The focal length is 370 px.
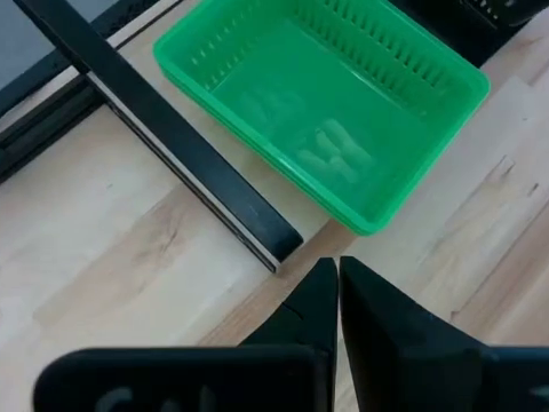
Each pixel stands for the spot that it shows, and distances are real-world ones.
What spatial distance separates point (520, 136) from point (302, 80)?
0.692 ft

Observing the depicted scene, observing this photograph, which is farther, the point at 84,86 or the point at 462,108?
the point at 84,86

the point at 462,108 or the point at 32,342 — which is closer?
the point at 462,108

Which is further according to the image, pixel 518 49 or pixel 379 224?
pixel 518 49

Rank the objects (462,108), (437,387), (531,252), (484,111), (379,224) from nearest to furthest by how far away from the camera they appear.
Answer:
(437,387) → (379,224) → (462,108) → (531,252) → (484,111)

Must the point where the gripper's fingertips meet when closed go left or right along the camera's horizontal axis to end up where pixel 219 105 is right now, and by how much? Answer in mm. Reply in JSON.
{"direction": "left", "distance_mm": 47}

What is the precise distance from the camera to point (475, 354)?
3.5 centimetres

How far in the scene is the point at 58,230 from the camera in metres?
0.294

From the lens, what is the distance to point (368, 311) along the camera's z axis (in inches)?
2.80

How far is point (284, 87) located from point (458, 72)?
0.391 feet

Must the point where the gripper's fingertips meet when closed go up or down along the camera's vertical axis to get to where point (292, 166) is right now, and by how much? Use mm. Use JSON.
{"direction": "up", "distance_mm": 40}

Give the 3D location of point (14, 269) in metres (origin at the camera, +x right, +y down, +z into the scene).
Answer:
(-0.193, 0.047, 0.288)

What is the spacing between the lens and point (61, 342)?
0.277 m

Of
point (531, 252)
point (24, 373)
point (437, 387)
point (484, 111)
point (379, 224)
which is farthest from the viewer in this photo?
point (484, 111)

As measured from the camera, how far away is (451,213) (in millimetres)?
303

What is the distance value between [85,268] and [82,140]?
0.338 ft

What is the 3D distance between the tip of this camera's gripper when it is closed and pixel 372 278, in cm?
2.2

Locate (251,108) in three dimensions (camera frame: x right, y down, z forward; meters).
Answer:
(-0.016, -0.070, 0.268)

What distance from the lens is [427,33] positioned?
0.203m

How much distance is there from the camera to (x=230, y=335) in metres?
0.279

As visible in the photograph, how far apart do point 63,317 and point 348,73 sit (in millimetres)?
275

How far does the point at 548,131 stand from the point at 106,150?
15.28 inches

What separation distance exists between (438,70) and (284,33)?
0.399 ft

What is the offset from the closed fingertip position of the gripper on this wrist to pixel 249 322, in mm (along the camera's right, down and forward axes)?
(-37, 68, 173)

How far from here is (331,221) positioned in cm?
29.9

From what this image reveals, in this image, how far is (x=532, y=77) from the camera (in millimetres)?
334

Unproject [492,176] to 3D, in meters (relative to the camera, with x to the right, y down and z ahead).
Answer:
(0.191, -0.026, 0.311)
